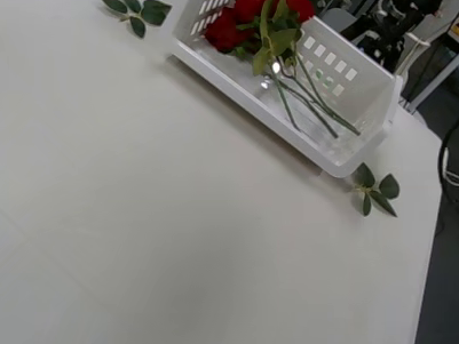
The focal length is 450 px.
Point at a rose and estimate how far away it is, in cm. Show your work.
Pixel: (224, 34)
Endpoints: (215, 20), (240, 45)
Size in the image = sqrt((240 - 215)^2 + (45 - 20)^2) = 35 px
Physical size: about 5.8 cm
Distance from the camera = focal length * physical size / size in the image = 450 * 5.8 / 35 = 74.6 cm
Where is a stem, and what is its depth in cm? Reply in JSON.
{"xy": [322, 103], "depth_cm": 80.7}
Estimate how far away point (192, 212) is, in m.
0.523
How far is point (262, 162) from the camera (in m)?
0.654
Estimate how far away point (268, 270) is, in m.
0.520
